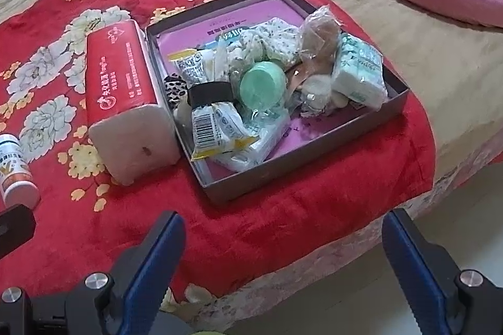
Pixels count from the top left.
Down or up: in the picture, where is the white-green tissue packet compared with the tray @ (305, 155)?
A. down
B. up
B.
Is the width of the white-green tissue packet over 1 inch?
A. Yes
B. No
A.
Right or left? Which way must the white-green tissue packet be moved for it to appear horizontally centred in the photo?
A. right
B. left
B.
